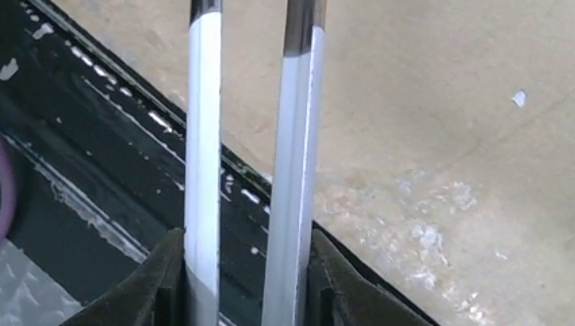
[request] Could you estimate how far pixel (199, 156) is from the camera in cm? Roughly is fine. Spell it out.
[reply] twelve centimetres
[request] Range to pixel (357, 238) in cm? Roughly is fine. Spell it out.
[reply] twenty-seven centimetres
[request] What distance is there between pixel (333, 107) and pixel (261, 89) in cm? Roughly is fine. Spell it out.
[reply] three centimetres
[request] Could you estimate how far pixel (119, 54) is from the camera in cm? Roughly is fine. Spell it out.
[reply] twenty-eight centimetres
